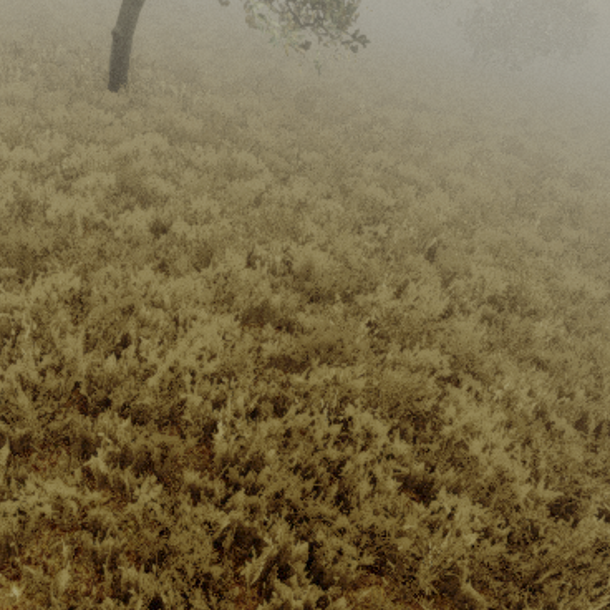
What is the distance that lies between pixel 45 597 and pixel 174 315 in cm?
294

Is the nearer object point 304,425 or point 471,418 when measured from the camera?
point 304,425

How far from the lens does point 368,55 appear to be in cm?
2904

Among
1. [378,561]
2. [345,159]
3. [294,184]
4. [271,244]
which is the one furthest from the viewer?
[345,159]

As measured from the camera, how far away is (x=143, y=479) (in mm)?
3686

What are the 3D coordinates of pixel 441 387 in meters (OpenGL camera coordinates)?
(1.36, -0.86, -5.76)

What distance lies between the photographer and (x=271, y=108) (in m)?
13.5

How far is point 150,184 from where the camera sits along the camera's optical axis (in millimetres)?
7265

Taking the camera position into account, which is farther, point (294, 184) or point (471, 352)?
point (294, 184)

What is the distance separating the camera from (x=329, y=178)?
32.2 feet

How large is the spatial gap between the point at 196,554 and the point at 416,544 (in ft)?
5.12

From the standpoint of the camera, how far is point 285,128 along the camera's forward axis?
12737 millimetres

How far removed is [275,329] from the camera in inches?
236

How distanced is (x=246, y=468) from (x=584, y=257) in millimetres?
7715

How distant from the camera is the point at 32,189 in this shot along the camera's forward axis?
6.16 m

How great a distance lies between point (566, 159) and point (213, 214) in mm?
13928

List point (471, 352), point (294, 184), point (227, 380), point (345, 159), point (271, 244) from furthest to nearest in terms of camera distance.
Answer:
point (345, 159) → point (294, 184) → point (271, 244) → point (471, 352) → point (227, 380)

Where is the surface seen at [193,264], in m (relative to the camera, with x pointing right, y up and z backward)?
(-1.39, 0.49, -6.35)

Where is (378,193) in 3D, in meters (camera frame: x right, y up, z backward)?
(1.13, 1.81, -9.06)

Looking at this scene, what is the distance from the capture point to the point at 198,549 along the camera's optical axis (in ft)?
9.39

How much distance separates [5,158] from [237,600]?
627cm

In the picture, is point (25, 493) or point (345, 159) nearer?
point (25, 493)
